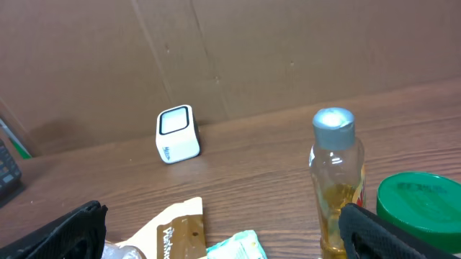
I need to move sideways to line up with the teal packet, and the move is 1.3 cm to the right.
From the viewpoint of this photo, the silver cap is 17.8 cm away.
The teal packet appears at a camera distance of 26.0 cm.
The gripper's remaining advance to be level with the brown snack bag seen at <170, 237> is 13.4 cm.
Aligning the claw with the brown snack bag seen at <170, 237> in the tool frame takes 7.3 cm to the left and 17.2 cm down.
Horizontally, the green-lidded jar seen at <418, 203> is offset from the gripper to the right.
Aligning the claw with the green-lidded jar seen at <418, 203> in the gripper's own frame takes 15.3 cm to the right and 6.2 cm down.
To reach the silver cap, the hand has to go right.
